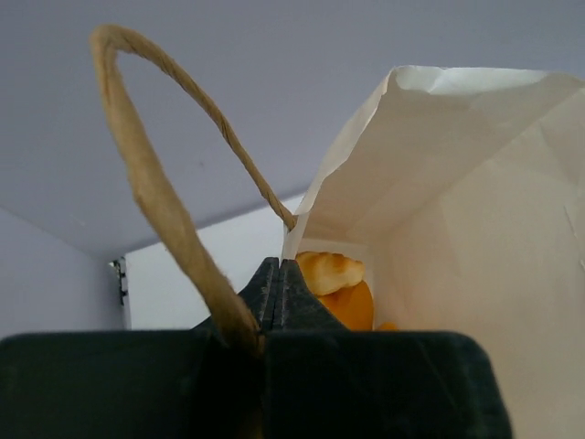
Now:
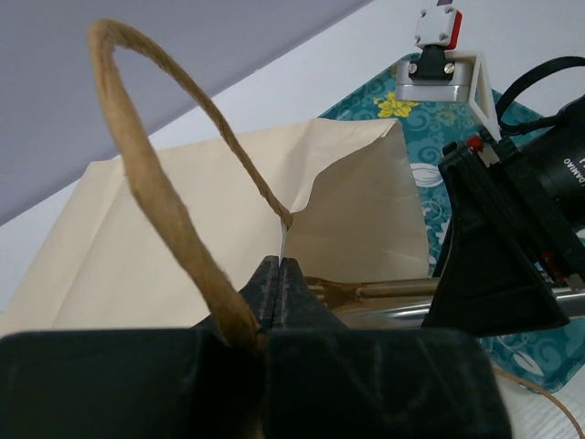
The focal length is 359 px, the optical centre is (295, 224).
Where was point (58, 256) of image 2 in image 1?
hidden
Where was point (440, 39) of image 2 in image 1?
moved
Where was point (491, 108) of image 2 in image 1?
moved
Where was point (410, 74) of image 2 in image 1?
moved
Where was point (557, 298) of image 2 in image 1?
out of view
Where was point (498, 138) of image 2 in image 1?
moved
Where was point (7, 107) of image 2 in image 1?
[280, 139]
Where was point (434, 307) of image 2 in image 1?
moved
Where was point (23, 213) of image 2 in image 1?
[239, 217]
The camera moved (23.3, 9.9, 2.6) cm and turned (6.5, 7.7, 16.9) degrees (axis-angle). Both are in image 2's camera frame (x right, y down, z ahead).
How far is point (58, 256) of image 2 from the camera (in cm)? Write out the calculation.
Same point in image 1: hidden, so can't triangulate
Depth: about 43.3 cm
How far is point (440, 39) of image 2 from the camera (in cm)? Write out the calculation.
Same point in image 1: it moved, so can't triangulate
Depth: about 18.7 cm
